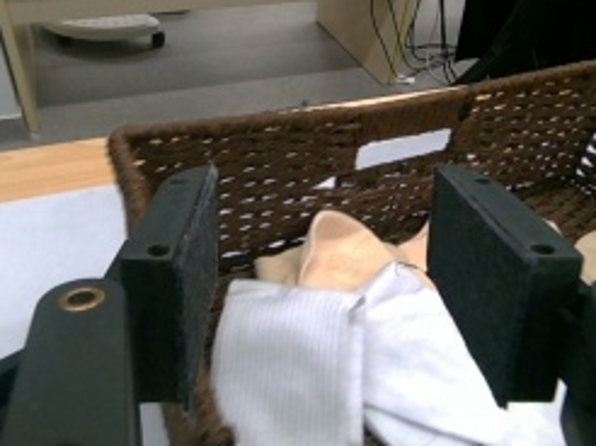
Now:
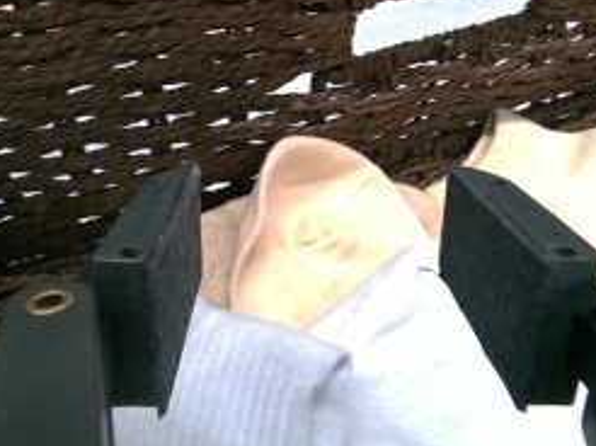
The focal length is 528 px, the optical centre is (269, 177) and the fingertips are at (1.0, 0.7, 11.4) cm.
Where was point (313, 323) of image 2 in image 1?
[346, 292]
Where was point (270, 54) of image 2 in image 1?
[316, 166]
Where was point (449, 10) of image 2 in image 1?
[405, 147]
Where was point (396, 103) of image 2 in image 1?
[379, 195]
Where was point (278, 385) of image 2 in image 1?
[333, 308]
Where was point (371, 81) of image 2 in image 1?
[365, 183]
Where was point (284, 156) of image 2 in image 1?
[321, 221]
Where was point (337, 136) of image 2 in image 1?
[348, 212]
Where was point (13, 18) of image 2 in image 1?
[210, 145]
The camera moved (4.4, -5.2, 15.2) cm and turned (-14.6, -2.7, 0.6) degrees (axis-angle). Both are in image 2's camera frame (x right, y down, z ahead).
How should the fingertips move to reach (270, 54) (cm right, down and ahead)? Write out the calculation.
In image 1: (316, 166)
Lens distortion: small
With the camera's turn undone = (316, 166) rotated by (14.6, 2.7, -0.6) degrees = (343, 27)
Shift in x = 343 - 270 = 73 px
Pixels from centre = 343 - 269 = 74 px
Depth = (focal length * move right - pixels from centre * move ahead) / shift = (528 * 4.4 - 74 * 15.2) / 73 = (2323.2 - 1124.8) / 73 = 1198.4 / 73 = 16.4 cm
Right of the camera = (x - centre x) * depth / focal length = (270 - 269) * 16.4 / 528 = 0.0 cm
Down from the camera = (y - centre y) * depth / focal length = (54 - 177) * 16.4 / 528 = -3.8 cm
From the fingertips = (right, down, depth) - fingertips = (0.0, -3.8, 16.4) - (1.0, 0.7, 11.4) = (-1.0, -4.5, 5.0) cm
Between the fingers? no
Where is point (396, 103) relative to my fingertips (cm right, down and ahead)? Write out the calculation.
In image 1: (379, 195)
Lens distortion: small
With the camera's turn undone = (379, 195) rotated by (14.6, 2.7, -0.6) degrees = (408, 57)
Shift in y = 57 - 103 = -46 px
Pixels from centre = 57 - 177 = -120 px
Depth = (focal length * move down - pixels from centre * move ahead) / shift = (528 * (-5.2) - (-120) * 15.2) / (-46) = (-2745.6 - (-1824)) / (-46) = -921.6 / (-46) = 20.0 cm
Right of the camera = (x - centre x) * depth / focal length = (396 - 269) * 20.0 / 528 = 4.8 cm
Down from the camera = (y - centre y) * depth / focal length = (103 - 177) * 20.0 / 528 = -2.8 cm
From the fingertips = (right, down, depth) - fingertips = (4.8, -2.8, 20.0) - (1.0, 0.7, 11.4) = (3.8, -3.5, 8.6) cm
Between the fingers? no
